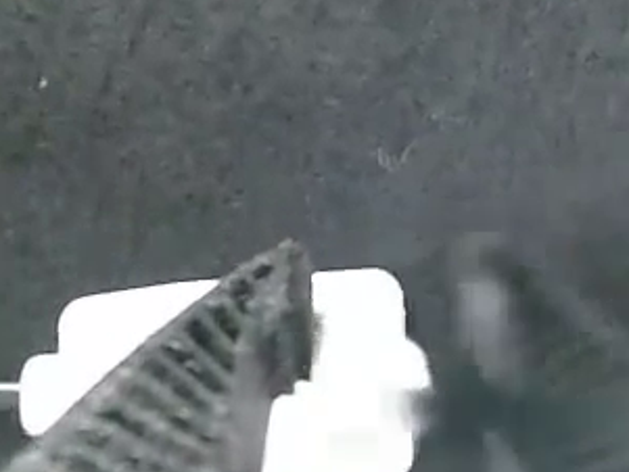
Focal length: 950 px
point (224, 347) z distance from camera - 11 centimetres
measured distance point (354, 157) to point (224, 347) - 5 centimetres
point (404, 19) to point (17, 101) dist - 6 centimetres
lens-to-point (404, 19) distance - 15 centimetres
3D distance between point (611, 101) and point (584, 466) - 7 centimetres
extra camera distance point (611, 101) compared to point (584, 466) - 5 centimetres
camera range to point (76, 153) - 16 centimetres
point (354, 157) distance from lens - 15 centimetres
